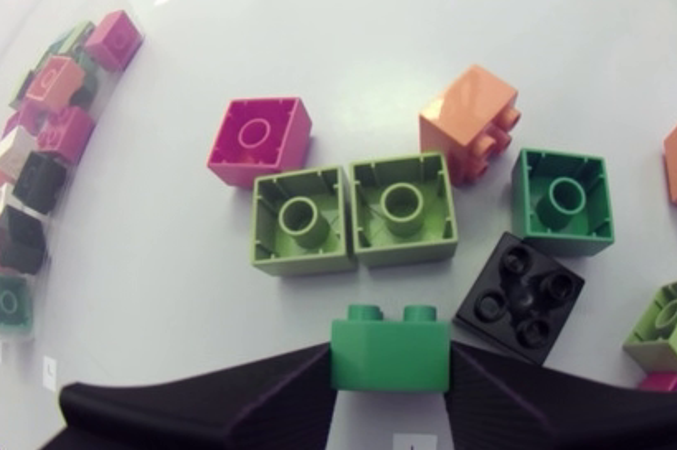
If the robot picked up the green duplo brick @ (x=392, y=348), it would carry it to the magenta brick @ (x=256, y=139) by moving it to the left in the frame.
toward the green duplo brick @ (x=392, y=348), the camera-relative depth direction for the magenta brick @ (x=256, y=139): closer
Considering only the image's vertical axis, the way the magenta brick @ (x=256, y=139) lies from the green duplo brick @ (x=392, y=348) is up.
